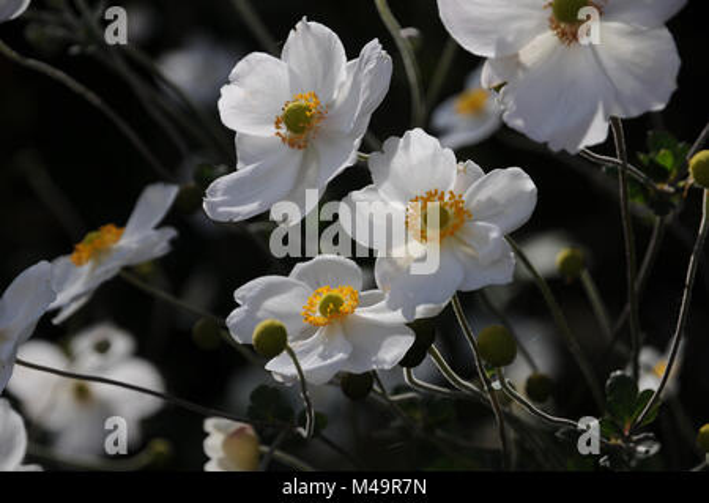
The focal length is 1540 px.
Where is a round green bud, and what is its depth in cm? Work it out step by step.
Pixel: (419, 342)
Edge pixels: (408, 368), (429, 319)
Size in pixels = sqrt((429 - 408)^2 + (368 - 319)^2) = 53 px
Real size: about 1.6 cm
Distance = focal length * real size / size in pixels = 1540 * 1.6 / 53 = 46.5 cm
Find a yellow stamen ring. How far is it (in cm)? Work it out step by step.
Pixel: (445, 215)
Edge pixels: (407, 223), (464, 207)
Size in pixels = sqrt((464 - 407)^2 + (223 - 207)^2) = 59 px
Real size: about 1.8 cm
Distance = focal length * real size / size in pixels = 1540 * 1.8 / 59 = 47.0 cm
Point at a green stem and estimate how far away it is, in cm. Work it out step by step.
Pixel: (627, 243)
Edge pixels: (615, 117), (637, 379)
Size in pixels = sqrt((637 - 615)^2 + (379 - 117)^2) = 263 px
Real size: about 8.1 cm
Distance = focal length * real size / size in pixels = 1540 * 8.1 / 263 = 47.4 cm
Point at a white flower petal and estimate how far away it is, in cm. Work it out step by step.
Pixel: (558, 95)
Edge pixels: (528, 44), (586, 145)
Size in pixels = sqrt((586 - 528)^2 + (145 - 44)^2) = 116 px
Real size: about 3.4 cm
Distance = focal length * real size / size in pixels = 1540 * 3.4 / 116 = 45.1 cm
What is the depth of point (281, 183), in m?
0.490
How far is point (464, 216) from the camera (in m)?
0.468
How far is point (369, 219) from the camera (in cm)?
46.1
